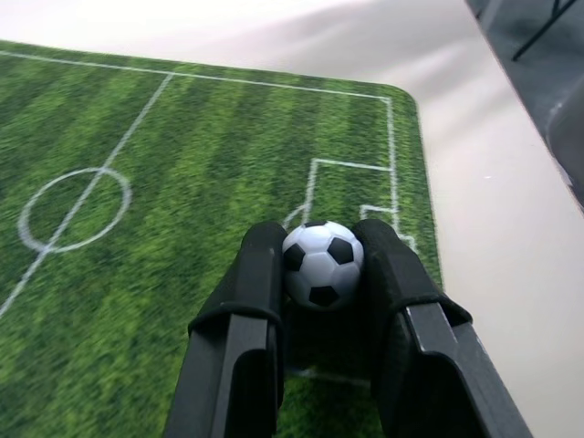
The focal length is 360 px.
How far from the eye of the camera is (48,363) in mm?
92

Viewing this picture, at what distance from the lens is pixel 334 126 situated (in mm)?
160

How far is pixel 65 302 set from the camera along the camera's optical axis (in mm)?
103

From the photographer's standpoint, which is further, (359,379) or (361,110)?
(361,110)

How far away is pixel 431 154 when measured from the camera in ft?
0.487

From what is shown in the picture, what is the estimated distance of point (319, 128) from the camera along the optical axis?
6.24 inches

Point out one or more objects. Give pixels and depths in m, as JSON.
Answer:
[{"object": "soccer ball", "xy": [320, 262], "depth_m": 0.079}]

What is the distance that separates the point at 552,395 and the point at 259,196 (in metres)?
0.103

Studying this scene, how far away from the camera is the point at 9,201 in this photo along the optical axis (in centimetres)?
13.0

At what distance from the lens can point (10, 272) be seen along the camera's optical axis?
11.0 cm

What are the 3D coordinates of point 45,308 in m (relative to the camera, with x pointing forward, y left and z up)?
(0.102, 0.071, -0.026)

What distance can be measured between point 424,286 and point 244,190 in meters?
0.083

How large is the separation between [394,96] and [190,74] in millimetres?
106

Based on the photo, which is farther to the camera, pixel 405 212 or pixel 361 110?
pixel 361 110

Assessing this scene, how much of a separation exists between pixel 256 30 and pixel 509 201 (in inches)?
7.28

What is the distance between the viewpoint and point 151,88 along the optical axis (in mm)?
182

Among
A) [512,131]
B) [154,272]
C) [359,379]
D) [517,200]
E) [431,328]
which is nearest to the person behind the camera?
[431,328]

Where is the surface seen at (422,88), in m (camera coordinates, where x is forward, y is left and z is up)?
(0.183, -0.067, 0.067)
